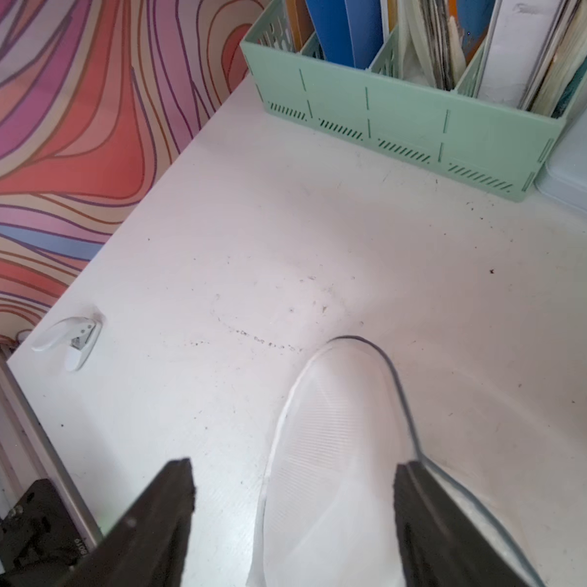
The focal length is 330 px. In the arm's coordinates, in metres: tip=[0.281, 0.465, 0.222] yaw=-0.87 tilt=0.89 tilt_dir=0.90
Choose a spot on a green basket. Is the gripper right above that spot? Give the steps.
Green basket: pixel (484, 143)
Where the gripper would land: (362, 457)
Offset right in the image ≈ 0.125 m
Offset up in the image ≈ 0.236 m
Image right, in the arm's axes = (cos(yaw), sin(yaw)) = (cos(-0.87), sin(-0.87)) = (0.645, -0.764)
Image up, in the arm's axes = (-sin(yaw), cos(yaw)) = (0.764, 0.645)
Move = offset right × image right + offset up × image up = 0.125 × (0.645, -0.764) + 0.236 × (0.764, 0.645) = (0.261, 0.057) m
Goal = tip + move = (0.281, 0.465) + (0.261, 0.057) = (0.542, 0.522) m
Distance to move = √(0.261² + 0.057²) = 0.267 m
Lined up (within 0.02 m)? 0.267 ≥ 0.02, so no
